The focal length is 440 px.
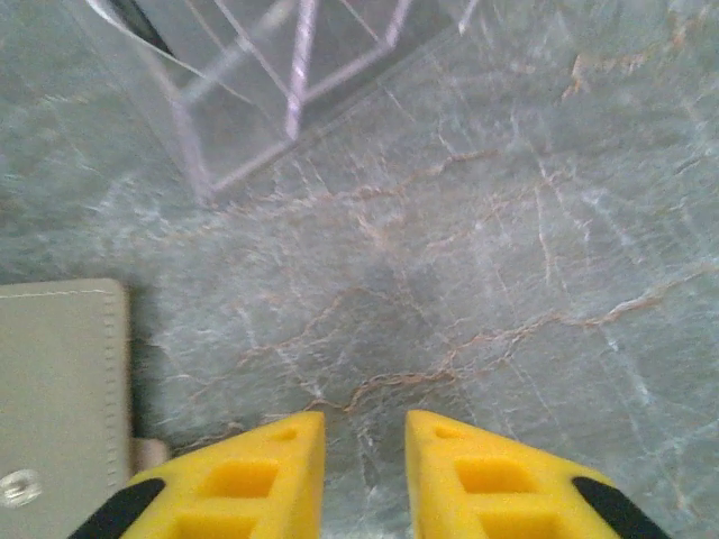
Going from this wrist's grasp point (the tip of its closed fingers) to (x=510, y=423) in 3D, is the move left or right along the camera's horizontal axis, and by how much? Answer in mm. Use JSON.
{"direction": "right", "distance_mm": 40}

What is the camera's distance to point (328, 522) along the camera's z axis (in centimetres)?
12.0

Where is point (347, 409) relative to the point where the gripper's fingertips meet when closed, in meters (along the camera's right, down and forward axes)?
(-0.005, 0.005, 0.029)

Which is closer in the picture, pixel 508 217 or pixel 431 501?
pixel 431 501

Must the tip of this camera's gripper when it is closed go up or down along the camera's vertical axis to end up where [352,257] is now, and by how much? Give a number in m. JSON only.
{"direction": "up", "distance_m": 0.038}

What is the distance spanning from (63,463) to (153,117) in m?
0.10

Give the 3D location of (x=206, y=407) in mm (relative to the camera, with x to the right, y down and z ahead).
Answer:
(-45, 40, 124)

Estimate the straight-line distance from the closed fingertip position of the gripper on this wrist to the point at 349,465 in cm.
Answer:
3.4

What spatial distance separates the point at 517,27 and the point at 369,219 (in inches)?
2.84

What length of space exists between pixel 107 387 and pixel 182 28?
0.359ft

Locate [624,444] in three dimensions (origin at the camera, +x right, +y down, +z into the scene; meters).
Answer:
(0.070, 0.048, 0.118)

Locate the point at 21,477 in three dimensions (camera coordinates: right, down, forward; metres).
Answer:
(-0.098, 0.061, 0.125)

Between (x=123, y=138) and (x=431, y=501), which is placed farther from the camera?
(x=123, y=138)

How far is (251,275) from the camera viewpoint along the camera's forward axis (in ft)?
0.42

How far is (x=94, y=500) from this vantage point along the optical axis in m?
0.12

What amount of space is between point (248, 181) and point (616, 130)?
0.351 ft

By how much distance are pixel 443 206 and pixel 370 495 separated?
3.28 inches

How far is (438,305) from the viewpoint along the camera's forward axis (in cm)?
12.3

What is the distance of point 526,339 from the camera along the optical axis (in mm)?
121

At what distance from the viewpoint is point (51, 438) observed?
0.411 ft

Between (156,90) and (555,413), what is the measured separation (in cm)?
14.9

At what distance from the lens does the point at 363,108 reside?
5.08 inches

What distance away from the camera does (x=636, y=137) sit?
0.12m

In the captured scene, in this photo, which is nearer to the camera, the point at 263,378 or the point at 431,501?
the point at 431,501

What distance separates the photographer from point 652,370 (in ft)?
0.39
